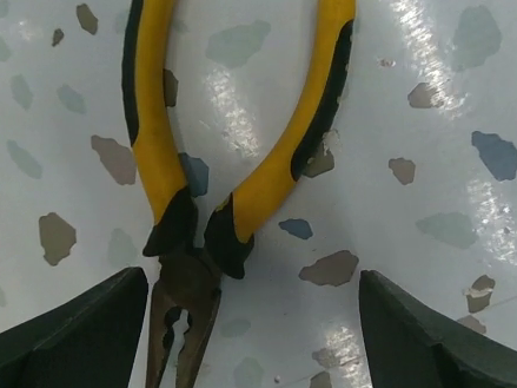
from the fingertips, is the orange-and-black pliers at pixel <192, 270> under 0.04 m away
Yes
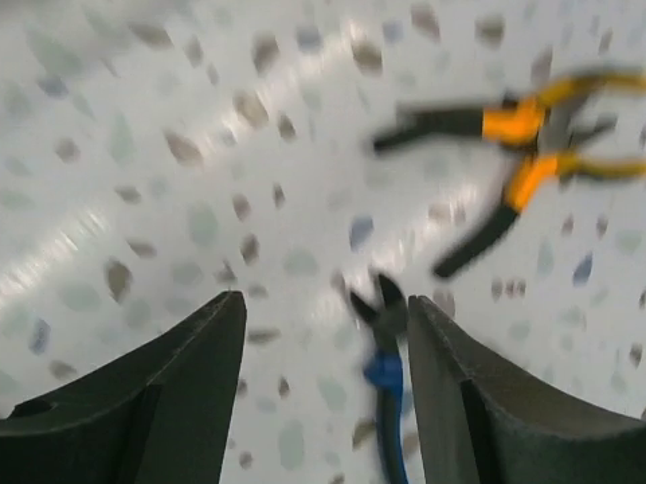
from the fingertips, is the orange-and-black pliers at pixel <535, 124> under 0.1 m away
No
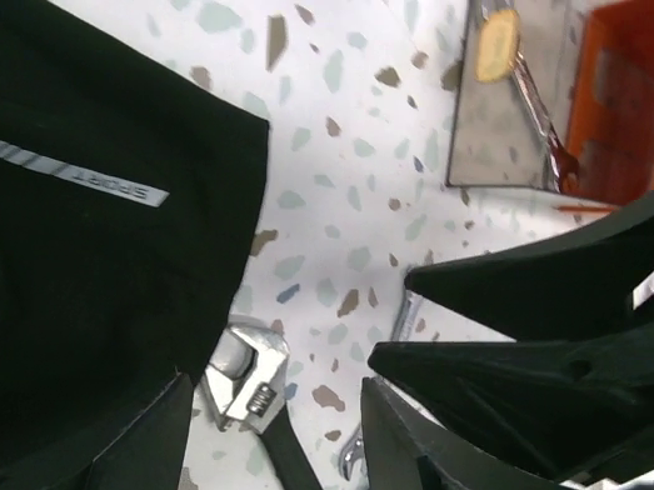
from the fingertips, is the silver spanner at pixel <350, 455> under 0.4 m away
Yes
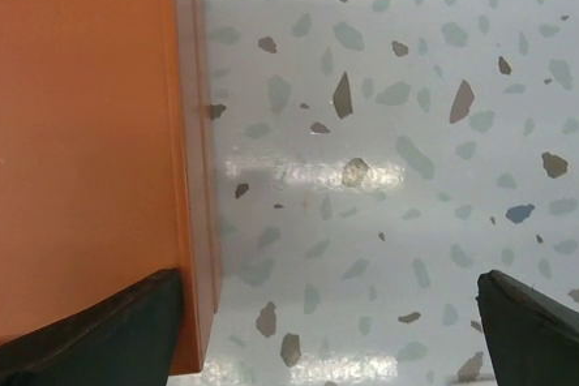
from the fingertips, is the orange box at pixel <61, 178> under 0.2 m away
Yes
